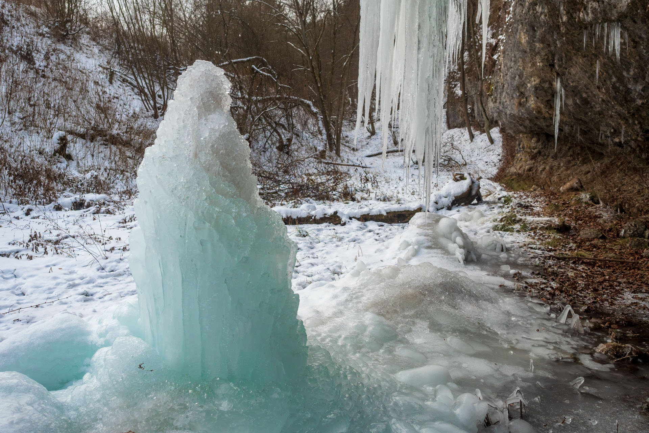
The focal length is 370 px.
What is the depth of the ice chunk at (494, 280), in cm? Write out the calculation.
Endpoints: (483, 279), (504, 282)
True size ≈ 23.1 cm
Size in the image = √((504 - 483)² + (282 - 279)²) = 21 px
Depth = focal length · true size / size in the image = 370 · 23.1 / 21 = 407.0 cm
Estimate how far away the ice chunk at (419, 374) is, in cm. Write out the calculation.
Endpoints: (396, 379), (449, 373)
True size ≈ 33.2 cm
Size in the image = √((449 - 396)² + (379 - 373)²) = 53 px
Depth = focal length · true size / size in the image = 370 · 33.2 / 53 = 231.8 cm
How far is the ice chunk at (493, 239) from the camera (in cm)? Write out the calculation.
Endpoints: (477, 240), (506, 247)
True size ≈ 40.6 cm
Size in the image = √((506 - 477)² + (247 - 240)²) = 30 px
Depth = focal length · true size / size in the image = 370 · 40.6 / 30 = 500.7 cm
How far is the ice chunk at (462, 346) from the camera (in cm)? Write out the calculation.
Endpoints: (447, 338), (474, 352)
True size ≈ 23.0 cm
Size in the image = √((474 - 447)² + (352 - 338)²) = 30 px
Depth = focal length · true size / size in the image = 370 · 23.0 / 30 = 283.7 cm
